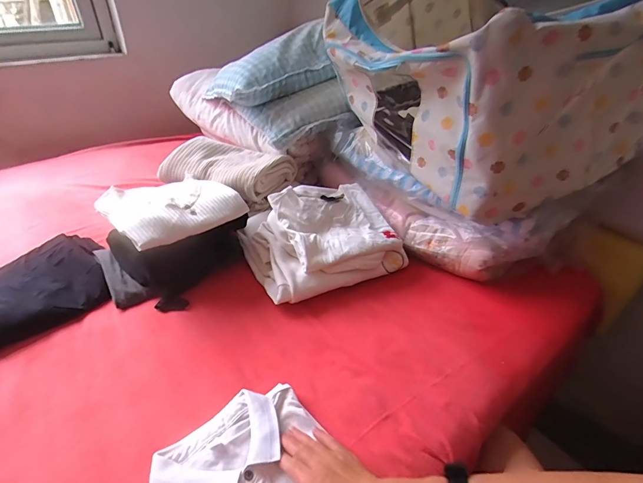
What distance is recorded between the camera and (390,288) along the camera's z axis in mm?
764

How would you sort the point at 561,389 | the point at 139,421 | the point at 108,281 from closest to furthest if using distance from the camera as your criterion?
the point at 139,421, the point at 108,281, the point at 561,389

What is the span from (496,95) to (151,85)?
1344 mm

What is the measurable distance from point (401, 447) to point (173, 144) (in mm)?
1113

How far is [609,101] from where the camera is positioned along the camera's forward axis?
61.0 cm

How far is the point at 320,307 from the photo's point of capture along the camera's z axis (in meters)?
0.698

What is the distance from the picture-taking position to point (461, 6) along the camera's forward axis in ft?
2.755

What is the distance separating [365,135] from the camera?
0.888m

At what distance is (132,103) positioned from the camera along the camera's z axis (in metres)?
1.417

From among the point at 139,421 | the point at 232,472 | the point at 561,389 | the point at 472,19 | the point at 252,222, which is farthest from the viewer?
the point at 561,389

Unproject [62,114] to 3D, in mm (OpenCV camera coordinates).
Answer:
(-912, -447, 1276)

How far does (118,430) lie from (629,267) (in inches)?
42.46

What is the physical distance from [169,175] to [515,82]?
772 millimetres

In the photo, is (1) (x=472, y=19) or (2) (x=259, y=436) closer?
(2) (x=259, y=436)

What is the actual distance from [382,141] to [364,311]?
0.390 metres

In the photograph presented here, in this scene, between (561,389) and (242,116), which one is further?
(561,389)

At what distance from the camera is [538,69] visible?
538mm

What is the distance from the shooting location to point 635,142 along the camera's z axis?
68.9 cm

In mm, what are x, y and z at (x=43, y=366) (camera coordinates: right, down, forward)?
(-441, 197, 574)

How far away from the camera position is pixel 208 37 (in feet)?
4.724

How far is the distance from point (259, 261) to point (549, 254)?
67.4cm

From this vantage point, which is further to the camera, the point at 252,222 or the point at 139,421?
the point at 252,222

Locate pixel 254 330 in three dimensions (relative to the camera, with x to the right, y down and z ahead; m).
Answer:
(-0.120, 0.160, 0.651)
